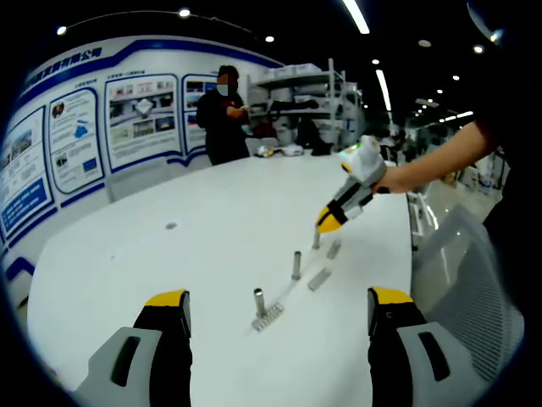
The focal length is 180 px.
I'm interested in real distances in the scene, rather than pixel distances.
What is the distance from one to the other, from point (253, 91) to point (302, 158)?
2.189m

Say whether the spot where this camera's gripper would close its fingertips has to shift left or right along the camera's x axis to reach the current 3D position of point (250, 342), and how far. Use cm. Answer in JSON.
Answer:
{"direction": "left", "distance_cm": 3.8}

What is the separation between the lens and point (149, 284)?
268mm

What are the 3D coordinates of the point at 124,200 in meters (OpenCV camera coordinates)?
(-0.786, -0.038, 0.689)

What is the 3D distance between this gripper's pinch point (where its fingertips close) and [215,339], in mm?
171

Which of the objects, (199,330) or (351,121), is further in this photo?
(351,121)

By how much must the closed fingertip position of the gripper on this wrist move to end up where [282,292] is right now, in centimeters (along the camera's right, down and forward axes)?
(0.8, 8.2, 15.9)

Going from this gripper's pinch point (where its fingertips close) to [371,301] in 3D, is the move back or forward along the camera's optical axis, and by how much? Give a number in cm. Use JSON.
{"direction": "back", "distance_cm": 3.2}

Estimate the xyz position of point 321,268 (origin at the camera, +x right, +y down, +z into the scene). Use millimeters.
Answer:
(87, 115, 322)

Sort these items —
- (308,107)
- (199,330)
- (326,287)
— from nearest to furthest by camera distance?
(199,330) → (326,287) → (308,107)

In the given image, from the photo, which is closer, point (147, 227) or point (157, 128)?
point (147, 227)

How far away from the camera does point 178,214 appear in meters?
0.539

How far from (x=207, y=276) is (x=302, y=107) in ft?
8.198

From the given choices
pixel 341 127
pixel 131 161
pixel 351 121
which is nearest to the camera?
pixel 131 161

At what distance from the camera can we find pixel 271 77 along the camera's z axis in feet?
7.920

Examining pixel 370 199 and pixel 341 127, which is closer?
pixel 370 199

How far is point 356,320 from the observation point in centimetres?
21.1

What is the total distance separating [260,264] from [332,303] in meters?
0.157

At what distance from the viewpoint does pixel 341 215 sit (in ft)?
1.043

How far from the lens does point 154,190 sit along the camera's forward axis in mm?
798

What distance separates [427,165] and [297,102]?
8.417ft

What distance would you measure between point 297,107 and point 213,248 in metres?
2.449

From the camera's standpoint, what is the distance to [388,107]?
381.1 centimetres

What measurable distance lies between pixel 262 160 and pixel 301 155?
0.361 m

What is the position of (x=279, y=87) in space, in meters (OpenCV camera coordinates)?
(0.081, -2.199, 2.772)

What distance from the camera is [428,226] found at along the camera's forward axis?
0.466 metres

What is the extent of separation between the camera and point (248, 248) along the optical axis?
1.268ft
